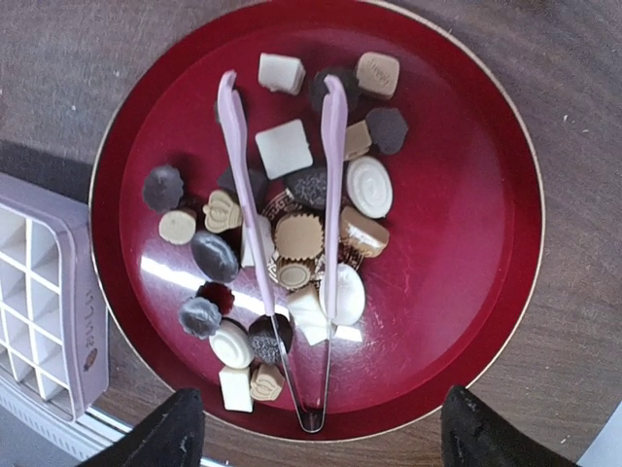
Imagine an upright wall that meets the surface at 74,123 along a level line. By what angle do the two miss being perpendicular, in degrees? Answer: 0
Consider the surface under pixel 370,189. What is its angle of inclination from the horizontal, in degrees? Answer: 4
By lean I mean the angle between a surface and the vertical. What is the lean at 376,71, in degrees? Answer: 88
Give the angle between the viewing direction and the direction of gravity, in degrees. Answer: 12
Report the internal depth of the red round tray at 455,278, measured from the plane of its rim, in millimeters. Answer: 23
